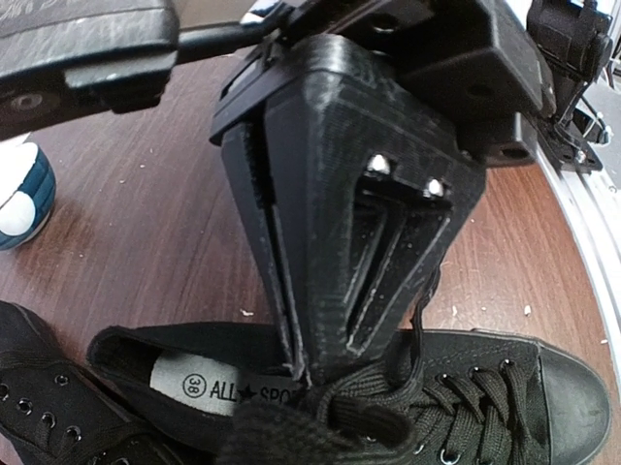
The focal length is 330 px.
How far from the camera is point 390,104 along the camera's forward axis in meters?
0.063

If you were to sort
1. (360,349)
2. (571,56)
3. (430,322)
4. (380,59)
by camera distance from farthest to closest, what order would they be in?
1. (571,56)
2. (430,322)
3. (360,349)
4. (380,59)

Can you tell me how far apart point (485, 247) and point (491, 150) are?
0.154m

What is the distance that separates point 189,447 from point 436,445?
11.4 centimetres

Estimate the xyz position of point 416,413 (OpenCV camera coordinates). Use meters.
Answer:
(0.037, 0.065, 0.108)

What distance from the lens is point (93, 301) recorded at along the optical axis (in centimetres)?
19.9

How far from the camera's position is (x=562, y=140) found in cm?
26.2

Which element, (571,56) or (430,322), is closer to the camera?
(430,322)

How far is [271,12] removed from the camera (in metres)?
0.070

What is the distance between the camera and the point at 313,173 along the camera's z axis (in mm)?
61

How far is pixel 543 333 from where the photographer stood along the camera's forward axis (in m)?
0.170

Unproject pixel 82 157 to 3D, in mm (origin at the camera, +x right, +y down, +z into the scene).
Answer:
(-278, -100, 307)

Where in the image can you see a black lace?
[408, 418]

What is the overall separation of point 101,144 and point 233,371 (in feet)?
1.068

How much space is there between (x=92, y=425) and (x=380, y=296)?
0.147 metres

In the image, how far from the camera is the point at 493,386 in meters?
0.116

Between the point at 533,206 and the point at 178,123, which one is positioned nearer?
the point at 533,206

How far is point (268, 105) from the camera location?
2.64 inches
